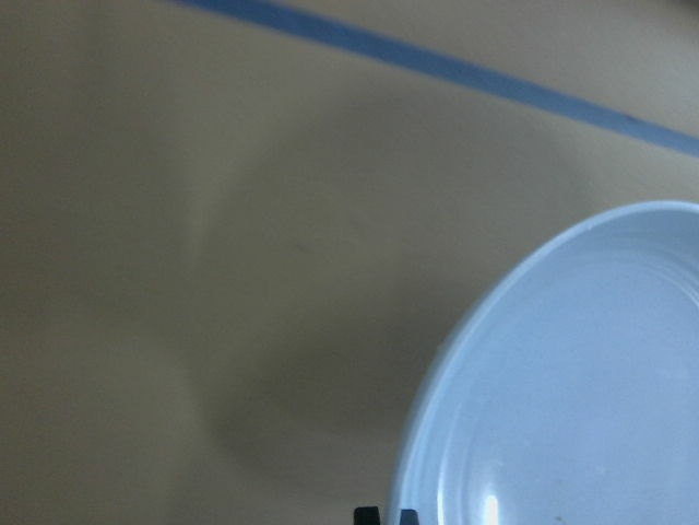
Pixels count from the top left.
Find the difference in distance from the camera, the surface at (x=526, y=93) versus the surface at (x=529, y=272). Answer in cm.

4.7

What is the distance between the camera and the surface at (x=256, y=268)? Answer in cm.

19.1

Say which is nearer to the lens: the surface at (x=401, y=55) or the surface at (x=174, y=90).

surface at (x=174, y=90)

